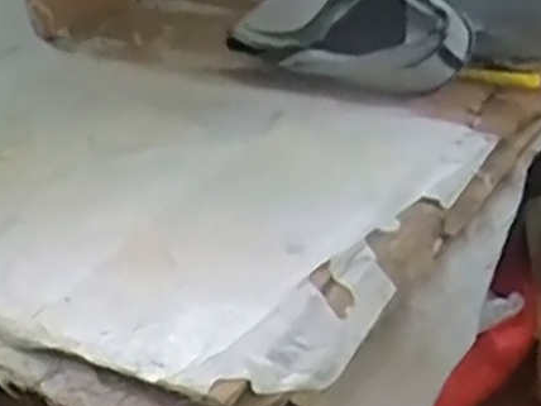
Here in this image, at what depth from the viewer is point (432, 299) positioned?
3.357ft

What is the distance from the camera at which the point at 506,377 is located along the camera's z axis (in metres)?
1.705

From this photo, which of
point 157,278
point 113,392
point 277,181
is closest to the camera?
point 113,392

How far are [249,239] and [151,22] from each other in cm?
71.2

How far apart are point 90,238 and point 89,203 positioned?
0.229 feet

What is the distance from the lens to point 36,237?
3.353 feet

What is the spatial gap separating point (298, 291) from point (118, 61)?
0.639m

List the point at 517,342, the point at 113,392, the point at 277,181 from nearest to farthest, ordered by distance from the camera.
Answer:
the point at 113,392, the point at 277,181, the point at 517,342

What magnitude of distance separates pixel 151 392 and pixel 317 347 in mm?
159

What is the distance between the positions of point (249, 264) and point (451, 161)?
0.316m

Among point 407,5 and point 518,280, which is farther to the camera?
point 518,280

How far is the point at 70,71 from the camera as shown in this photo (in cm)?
140.8

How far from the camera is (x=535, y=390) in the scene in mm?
1679

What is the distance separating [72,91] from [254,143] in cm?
32.1

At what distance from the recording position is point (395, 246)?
3.314ft

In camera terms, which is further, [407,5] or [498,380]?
[498,380]

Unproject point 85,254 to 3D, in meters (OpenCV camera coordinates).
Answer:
(-0.194, 0.054, 0.991)

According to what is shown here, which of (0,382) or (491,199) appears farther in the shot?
(491,199)

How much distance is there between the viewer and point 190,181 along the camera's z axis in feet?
3.617

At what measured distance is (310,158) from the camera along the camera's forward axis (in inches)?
44.35

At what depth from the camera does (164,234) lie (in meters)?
1.017

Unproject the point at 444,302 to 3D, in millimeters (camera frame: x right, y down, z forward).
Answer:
(190, 109, 1043)

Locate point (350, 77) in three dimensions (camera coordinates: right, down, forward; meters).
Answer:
(0.108, -0.168, 1.288)
